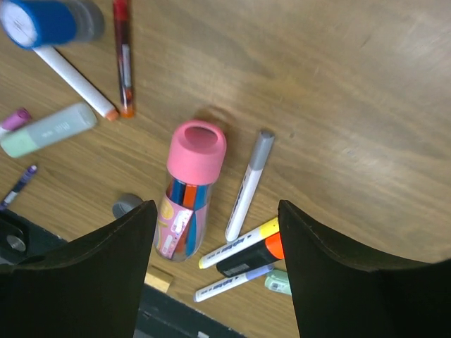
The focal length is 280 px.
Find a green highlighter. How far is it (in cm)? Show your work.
Position in the image: (276, 282)
Edge pixels: (277, 292), (282, 271)
Apparent size = √((282 − 277)² + (292 − 271)²) = 22 px
Real size ≈ 2.3 cm
Distance = focal length × real size / apparent size = 280 × 2.3 / 22 = 29.3 cm
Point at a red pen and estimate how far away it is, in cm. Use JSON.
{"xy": [121, 12], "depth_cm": 19.1}
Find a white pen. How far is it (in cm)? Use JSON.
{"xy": [265, 141], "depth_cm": 21.2}
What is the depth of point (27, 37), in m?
0.162
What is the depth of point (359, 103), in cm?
18.9
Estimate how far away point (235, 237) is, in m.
0.272
